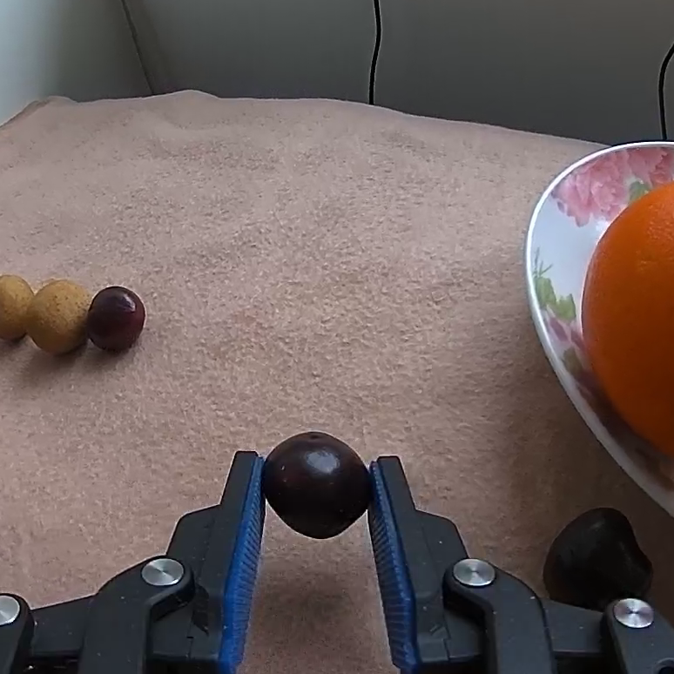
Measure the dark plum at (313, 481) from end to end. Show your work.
Real span ≈ 2.4 cm
Endpoints: (277, 445), (355, 522)
Apparent span = sqrt((355 - 277)^2 + (522 - 445)^2) = 110 px
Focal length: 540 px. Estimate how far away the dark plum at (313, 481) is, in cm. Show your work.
Distance from the camera = focal length * real span / apparent span = 540 * 2.4 / 110 = 11.8 cm
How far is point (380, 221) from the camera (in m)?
0.22
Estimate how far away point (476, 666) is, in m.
0.06
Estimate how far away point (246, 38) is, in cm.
42.8
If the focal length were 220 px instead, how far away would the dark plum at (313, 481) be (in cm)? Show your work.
Distance from the camera = focal length * real span / apparent span = 220 * 2.4 / 110 = 4.8 cm
